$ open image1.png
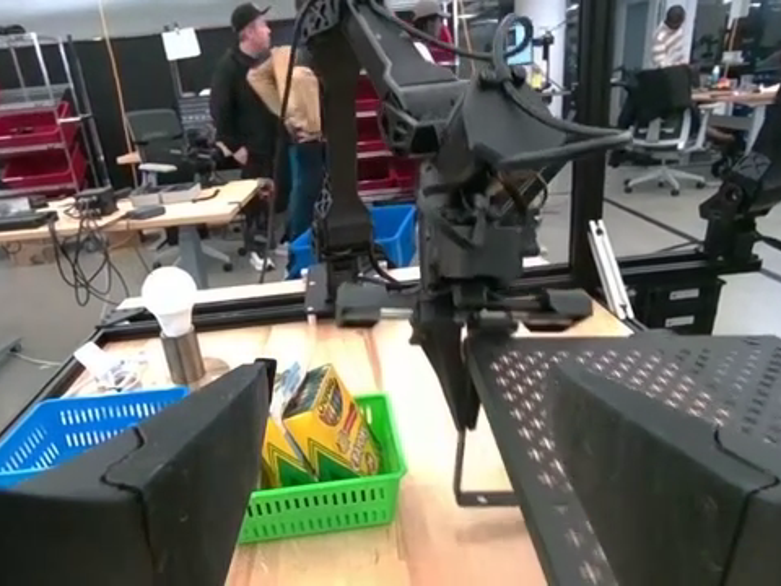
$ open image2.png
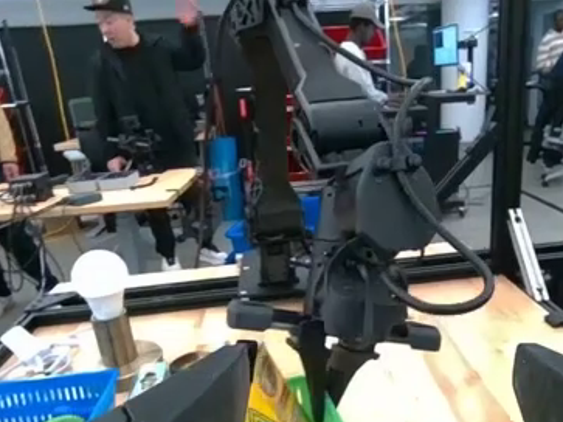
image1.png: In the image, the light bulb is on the left.
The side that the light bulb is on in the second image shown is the left.
